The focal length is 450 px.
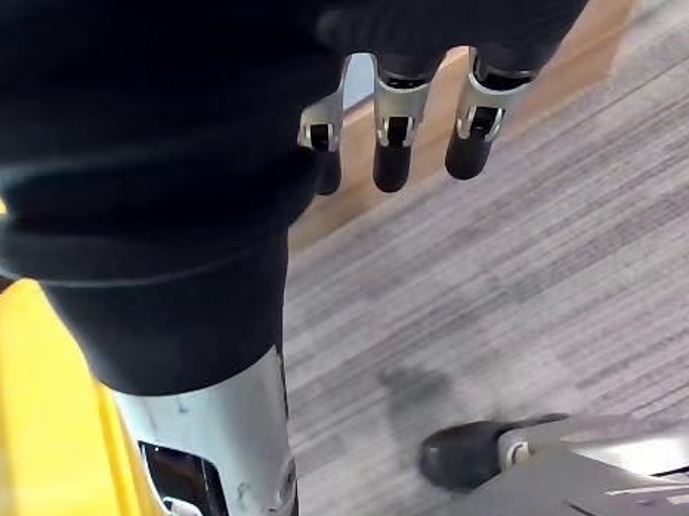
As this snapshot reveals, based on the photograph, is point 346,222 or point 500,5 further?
point 346,222

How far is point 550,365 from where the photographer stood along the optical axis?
0.565m

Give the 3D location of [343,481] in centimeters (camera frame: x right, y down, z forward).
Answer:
(-0.1, 29.8, 58.6)

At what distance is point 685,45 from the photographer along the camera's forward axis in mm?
653

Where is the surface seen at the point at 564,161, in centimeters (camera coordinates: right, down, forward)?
(30.2, -13.2, 64.6)

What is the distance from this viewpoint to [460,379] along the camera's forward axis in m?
0.588

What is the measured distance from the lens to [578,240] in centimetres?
60.6

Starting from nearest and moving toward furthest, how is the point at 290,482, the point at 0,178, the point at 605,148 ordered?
the point at 0,178 → the point at 290,482 → the point at 605,148

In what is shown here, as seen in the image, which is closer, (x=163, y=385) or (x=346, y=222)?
(x=163, y=385)

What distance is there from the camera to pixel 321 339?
66.0cm

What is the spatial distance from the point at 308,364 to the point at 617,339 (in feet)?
1.309

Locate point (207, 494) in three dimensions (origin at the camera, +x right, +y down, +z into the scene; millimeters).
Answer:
(-26, 46, 83)

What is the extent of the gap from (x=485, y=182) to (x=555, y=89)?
15.7 centimetres

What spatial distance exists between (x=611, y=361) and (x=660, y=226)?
0.182 metres

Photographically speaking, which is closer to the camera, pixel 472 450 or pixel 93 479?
pixel 93 479

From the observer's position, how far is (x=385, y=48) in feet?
0.224

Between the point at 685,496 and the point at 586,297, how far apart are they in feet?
1.488

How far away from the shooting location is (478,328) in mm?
603

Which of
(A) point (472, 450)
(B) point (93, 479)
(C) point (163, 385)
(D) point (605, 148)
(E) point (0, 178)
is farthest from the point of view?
(D) point (605, 148)

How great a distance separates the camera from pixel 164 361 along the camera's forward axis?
0.215ft

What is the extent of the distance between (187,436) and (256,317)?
0.027 m

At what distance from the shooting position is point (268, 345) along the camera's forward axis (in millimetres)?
77

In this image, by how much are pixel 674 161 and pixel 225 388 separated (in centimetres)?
70.7
